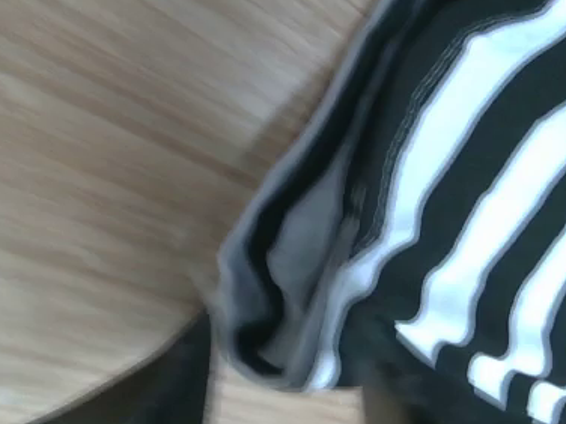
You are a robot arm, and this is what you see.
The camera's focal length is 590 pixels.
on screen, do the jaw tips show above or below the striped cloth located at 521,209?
Below.
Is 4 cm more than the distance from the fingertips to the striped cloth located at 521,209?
No.
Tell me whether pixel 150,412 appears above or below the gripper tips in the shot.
Below.
